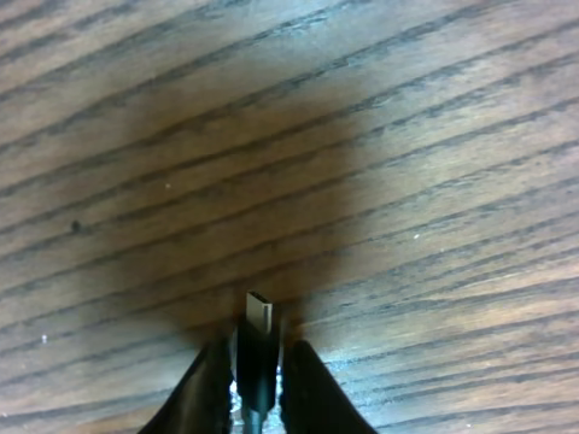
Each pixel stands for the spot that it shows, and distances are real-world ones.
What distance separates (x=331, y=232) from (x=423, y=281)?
0.03m

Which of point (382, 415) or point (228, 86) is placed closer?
point (228, 86)

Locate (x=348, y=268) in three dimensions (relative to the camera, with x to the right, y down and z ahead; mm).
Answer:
(14, 12, 96)

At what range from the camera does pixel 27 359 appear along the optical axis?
0.311ft

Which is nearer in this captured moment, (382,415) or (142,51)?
(142,51)

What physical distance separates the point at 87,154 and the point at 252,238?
0.135 ft

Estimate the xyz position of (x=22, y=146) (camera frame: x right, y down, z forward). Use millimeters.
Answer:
(-58, -15, 82)

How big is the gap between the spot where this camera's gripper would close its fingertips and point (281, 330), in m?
0.008

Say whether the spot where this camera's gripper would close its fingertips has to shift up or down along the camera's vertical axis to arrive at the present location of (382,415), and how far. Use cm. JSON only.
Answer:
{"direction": "down", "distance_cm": 2.0}

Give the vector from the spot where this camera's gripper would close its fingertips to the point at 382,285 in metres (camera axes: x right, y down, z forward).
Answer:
(0.028, -0.018, 0.003)

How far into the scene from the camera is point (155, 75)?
8.1cm

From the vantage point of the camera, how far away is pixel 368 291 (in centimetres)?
9.8

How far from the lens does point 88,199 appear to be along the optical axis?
86 mm

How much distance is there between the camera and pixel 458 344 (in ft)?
0.34

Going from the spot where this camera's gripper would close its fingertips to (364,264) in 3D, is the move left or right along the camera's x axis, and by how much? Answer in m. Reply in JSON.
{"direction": "right", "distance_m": 0.024}

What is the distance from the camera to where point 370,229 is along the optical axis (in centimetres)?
9.4

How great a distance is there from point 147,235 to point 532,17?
0.315ft

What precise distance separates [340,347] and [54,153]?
8.2 centimetres

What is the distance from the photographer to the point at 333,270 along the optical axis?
9.5cm

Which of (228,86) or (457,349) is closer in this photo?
(228,86)

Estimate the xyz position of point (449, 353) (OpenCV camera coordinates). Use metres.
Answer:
(0.042, 0.036, 0.104)

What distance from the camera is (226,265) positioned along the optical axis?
0.304 feet

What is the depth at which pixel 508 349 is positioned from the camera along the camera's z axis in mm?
106

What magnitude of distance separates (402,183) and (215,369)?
5.7 centimetres
